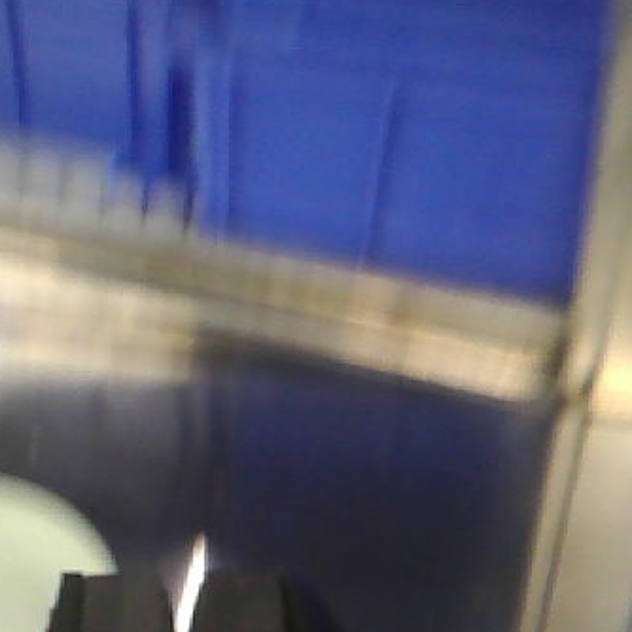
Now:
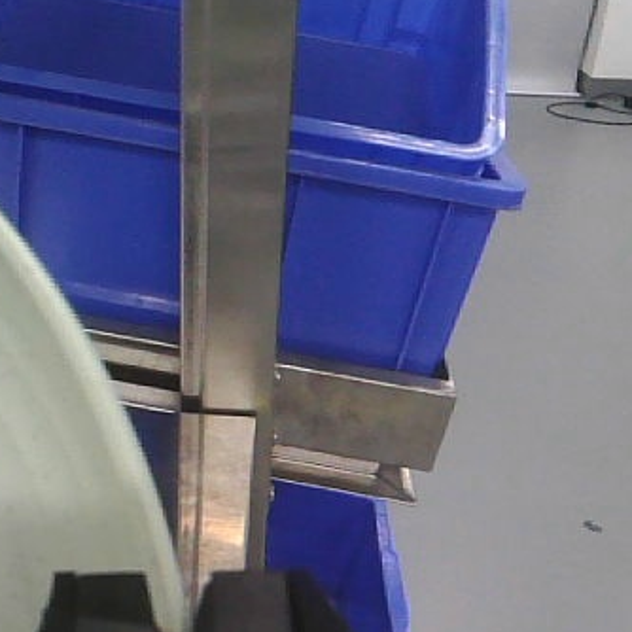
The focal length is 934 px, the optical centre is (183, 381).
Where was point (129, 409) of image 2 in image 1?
[501, 395]
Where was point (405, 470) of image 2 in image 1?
out of view
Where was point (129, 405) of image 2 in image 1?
[501, 391]
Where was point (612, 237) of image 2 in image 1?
out of view
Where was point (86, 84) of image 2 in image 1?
[478, 17]
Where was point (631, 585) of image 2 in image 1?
out of view
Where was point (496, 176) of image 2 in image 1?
out of view
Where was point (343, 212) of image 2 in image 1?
out of view
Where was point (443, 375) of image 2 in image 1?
out of view
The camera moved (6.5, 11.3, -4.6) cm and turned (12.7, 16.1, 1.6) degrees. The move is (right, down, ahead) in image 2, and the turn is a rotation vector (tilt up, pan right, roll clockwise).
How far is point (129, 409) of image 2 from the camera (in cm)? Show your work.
In image 1: (501, 395)
Lens distortion: small
Corrected for the turn = (501, 395) rotated by (-12.7, -16.1, -1.6) degrees = (234, 596)
Disparity in y = 596 - 409 = 187 px
Pixels from centre = 596 - 381 = 215 px
Depth = (focal length × move down - pixels from centre × move ahead) / disparity = (934 × 11.3 - 215 × (-4.6)) / 187 = (10554.2 - (-989)) / 187 = 11543.2 / 187 = 61.7 cm
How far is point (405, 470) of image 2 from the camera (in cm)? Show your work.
In image 1: out of view, so can't triangulate
Depth by eye ≈ 68.6 cm
